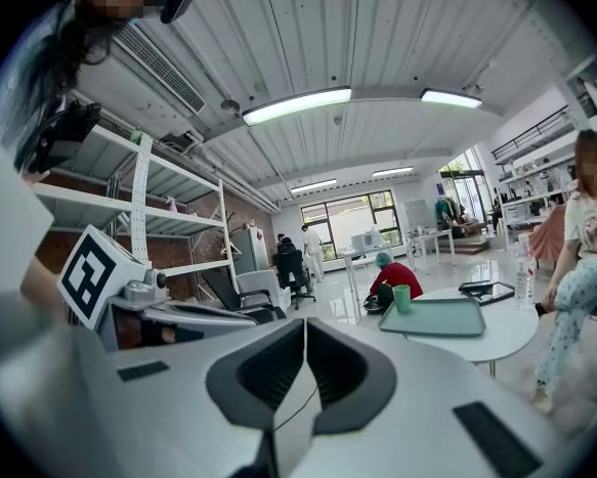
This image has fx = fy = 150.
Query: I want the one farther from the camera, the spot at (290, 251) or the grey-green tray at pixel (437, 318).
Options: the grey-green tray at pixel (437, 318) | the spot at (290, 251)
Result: the spot at (290, 251)
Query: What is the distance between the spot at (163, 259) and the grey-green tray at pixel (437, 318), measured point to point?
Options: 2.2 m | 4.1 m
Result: 2.2 m
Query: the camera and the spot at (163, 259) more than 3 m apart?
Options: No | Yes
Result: No
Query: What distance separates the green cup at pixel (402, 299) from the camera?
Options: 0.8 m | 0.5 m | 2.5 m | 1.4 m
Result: 0.5 m
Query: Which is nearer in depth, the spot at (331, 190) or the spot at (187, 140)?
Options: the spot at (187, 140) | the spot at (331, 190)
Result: the spot at (187, 140)
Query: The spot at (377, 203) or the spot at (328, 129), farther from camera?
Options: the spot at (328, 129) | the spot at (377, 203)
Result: the spot at (377, 203)
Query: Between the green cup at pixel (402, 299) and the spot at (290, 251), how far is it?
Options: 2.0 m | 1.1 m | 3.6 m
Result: 2.0 m
